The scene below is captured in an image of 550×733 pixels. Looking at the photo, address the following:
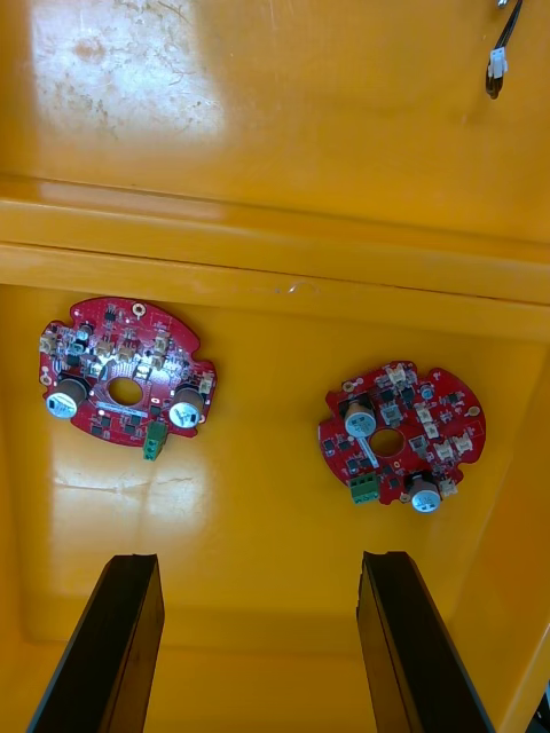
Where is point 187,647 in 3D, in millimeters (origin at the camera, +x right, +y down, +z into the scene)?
(-56, 212, 323)

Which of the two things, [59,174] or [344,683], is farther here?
[344,683]

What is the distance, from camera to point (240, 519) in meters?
0.28

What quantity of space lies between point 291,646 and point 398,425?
196 mm

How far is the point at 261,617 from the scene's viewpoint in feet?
1.03

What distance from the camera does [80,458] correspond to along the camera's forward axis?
0.27 metres

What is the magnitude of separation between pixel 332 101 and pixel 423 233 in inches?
2.93

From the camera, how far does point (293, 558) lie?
296mm

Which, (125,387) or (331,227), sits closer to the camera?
(331,227)

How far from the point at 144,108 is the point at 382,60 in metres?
0.11

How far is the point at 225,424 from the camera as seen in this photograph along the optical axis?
0.26 m

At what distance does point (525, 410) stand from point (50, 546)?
1.004ft

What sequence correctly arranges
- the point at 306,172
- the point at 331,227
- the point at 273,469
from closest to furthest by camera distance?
the point at 331,227 → the point at 306,172 → the point at 273,469

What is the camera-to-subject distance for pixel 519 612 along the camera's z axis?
253 millimetres

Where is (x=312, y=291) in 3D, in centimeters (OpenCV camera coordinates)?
(1.8, -2.4, 16.8)

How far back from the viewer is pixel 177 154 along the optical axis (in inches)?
8.24

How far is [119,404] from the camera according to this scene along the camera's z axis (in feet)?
0.81

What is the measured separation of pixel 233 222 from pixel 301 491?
175 mm

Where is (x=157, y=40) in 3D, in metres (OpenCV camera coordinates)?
(-0.046, -0.137, 0.193)

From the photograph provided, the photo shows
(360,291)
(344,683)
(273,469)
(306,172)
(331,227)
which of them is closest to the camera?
(360,291)

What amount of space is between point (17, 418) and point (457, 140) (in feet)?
0.89

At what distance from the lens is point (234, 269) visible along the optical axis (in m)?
0.17
